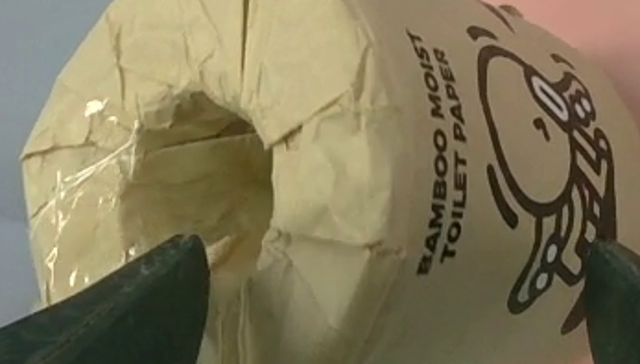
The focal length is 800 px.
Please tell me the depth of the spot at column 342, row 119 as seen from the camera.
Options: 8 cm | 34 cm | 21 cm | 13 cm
13 cm

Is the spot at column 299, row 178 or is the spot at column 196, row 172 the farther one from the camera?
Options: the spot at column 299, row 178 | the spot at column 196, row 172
the spot at column 196, row 172

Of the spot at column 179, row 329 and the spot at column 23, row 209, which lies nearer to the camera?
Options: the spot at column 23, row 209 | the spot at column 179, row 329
the spot at column 179, row 329

